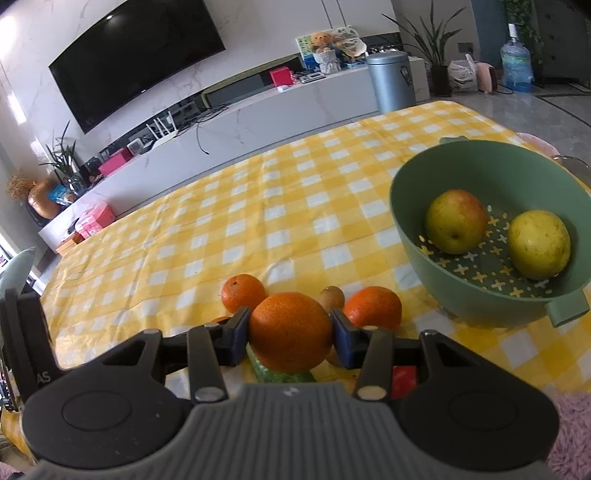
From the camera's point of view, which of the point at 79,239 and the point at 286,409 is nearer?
the point at 286,409

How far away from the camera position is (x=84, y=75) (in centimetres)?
123.2

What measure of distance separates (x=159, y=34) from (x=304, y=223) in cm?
177.6

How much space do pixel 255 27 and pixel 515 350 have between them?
76.25 inches

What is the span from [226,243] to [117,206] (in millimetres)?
1914

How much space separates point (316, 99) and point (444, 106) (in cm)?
118.5

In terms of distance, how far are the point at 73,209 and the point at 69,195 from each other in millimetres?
126

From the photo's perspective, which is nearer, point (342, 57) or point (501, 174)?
point (501, 174)

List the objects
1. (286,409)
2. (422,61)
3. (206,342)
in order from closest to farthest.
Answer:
(286,409) → (206,342) → (422,61)

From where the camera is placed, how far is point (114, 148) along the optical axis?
5.764 ft

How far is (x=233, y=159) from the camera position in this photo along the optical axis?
1.68 metres

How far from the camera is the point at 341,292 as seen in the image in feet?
0.78

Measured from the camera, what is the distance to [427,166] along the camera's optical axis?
0.788ft

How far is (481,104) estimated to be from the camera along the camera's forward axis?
1.32 meters

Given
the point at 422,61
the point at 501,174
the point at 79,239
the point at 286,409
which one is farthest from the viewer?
the point at 79,239

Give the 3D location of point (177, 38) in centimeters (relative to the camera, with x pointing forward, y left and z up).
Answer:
(124.6, 70.9, 130.6)

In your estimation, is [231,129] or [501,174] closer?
[501,174]

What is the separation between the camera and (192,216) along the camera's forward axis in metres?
0.47

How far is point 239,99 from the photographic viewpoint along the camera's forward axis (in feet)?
5.53

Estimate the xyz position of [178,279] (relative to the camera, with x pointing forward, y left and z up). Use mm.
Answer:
(356, 154, -42)

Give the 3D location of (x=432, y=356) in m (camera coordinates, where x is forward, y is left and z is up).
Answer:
(0.070, -0.042, -0.032)

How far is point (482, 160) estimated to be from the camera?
22.9cm

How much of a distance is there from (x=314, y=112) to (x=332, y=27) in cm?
65.8
